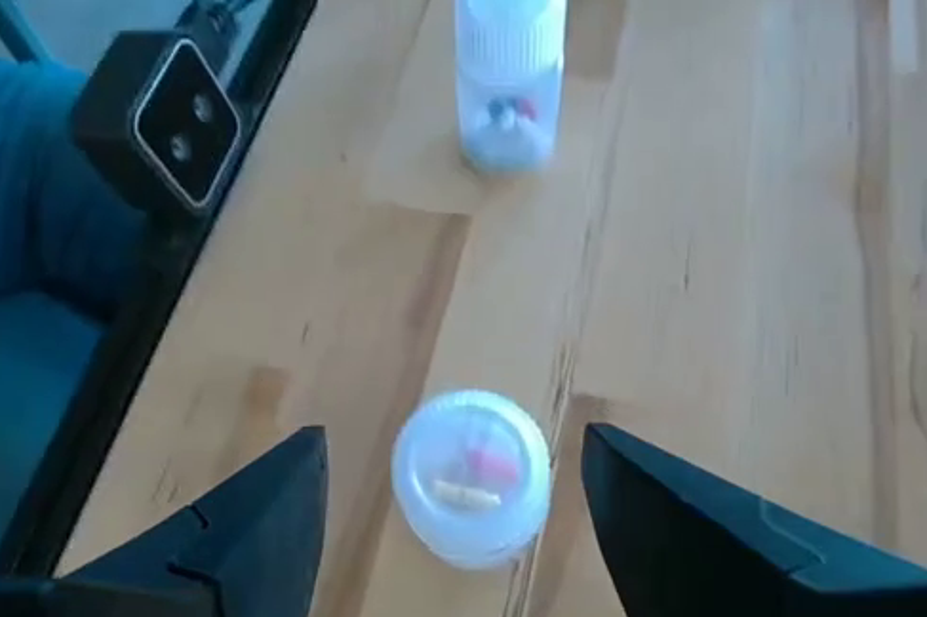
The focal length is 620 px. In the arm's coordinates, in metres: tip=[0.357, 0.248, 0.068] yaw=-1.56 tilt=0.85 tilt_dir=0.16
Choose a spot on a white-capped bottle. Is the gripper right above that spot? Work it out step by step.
White-capped bottle: at (511, 29)
Going straight down, the gripper lands at: (488, 527)
Offset right in the picture ~ 0.016 m
Offset up in the picture ~ 0.125 m
Picture right, in the arm's axes = (cos(yaw), sin(yaw)) = (cos(-1.56), sin(-1.56)) = (0.011, -1.000)
Picture up, in the arm's axes = (-sin(yaw), cos(yaw)) = (1.000, 0.011)
Move = offset right * picture right + offset up * picture up = 0.016 * (0.011, -1.000) + 0.125 * (1.000, 0.011) = (0.125, -0.015) m
Goal = tip + move = (0.357, 0.248) + (0.125, -0.015) = (0.482, 0.233) m
Distance to move = sqrt(0.125**2 + (-0.015)**2) = 0.126 m
Lined up (within 0.02 m)? 0.126 >= 0.02, so no
